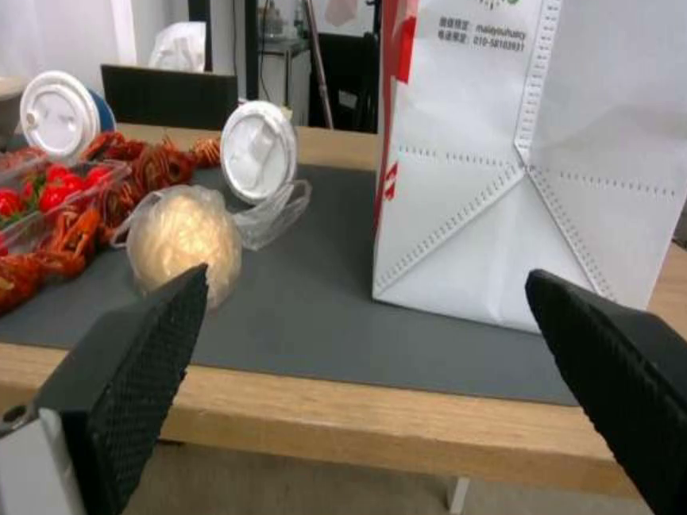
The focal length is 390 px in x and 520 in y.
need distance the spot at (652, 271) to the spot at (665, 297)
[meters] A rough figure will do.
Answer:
0.15 m
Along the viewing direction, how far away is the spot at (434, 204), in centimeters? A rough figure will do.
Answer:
28 cm
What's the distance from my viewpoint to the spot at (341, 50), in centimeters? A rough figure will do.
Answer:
266 cm
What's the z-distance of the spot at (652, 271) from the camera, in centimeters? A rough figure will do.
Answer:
27 cm
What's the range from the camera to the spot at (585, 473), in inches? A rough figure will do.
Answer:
8 in
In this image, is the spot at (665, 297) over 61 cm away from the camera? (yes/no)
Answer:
no
